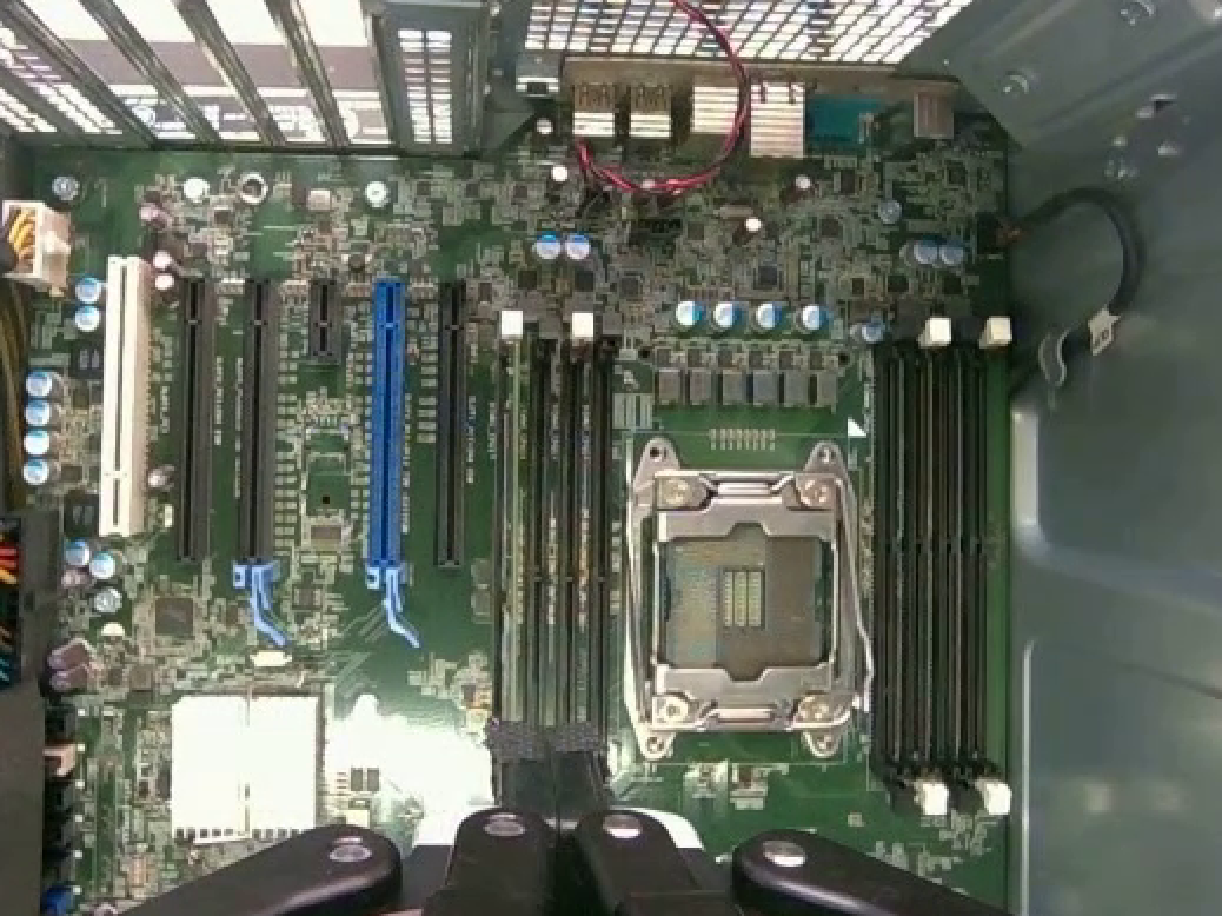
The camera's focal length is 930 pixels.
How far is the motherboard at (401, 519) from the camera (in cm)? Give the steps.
Physical span ~ 30.7 cm
Edges: (67, 525), (1004, 510)
Span in the image = sqrt((1004 - 67)**2 + (525 - 510)**2) = 937 px
Depth = focal length * physical span / span in the image = 930 * 30.7 / 937 = 30.5 cm
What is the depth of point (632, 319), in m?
0.307
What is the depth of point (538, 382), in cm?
30.3
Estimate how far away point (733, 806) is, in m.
0.303
